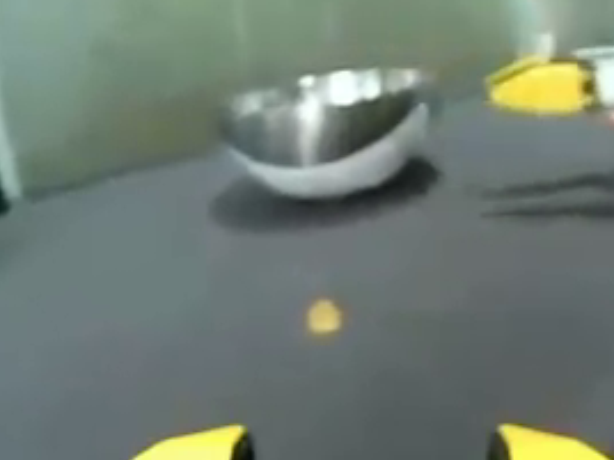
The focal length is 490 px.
hey which is further back, the dark bench at <85, 310> or the spot at pixel <186, 332>
Answer:
the dark bench at <85, 310>
Looking at this photo, what's the depth of the stainless steel bowl at <328, 127>? Roughly is fine.
Answer:
324 mm
Say how much deeper the spot at pixel <546, 49> sits than the spot at pixel <289, 88>. Roughly is fine.
Answer:
490 mm
I'm wondering how far the spot at pixel <14, 8> is from the spot at pixel <147, 179>. Roughly is fine.
Answer:
353 mm
depth of the spot at pixel <498, 184>
Roughly is fine.
Answer:
372 mm
Distance of the spot at pixel <147, 179> from the lens? Roughly is fine.
Answer:
603 mm
I want to know how far the spot at pixel <14, 8> is from the camera. Roughly is fine.
Answer:
576 mm
Measure the dark bench at <85, 310> to the stainless steel bowl at <328, 127>, straight line. Roughly is fine.
Answer:
206 mm
